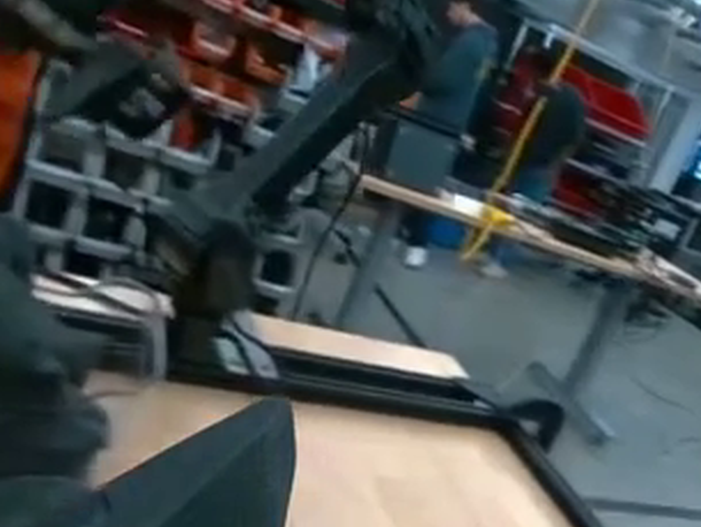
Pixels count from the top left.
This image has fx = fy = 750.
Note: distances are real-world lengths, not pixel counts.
The direct distance between the point at column 428, row 228 and the point at column 247, row 123 works out to 1.97 m.
The z-distance from the camera to the point at column 428, row 228 is 4.11 m.
The camera sees the point at column 256, row 63 at a depth of 2.27 m.
Looking through the camera, the point at column 95, row 231 is about 2.30 m away.
Along the optical axis, the point at column 159, row 157 is offset behind the point at column 44, row 330 by 1.78 m.
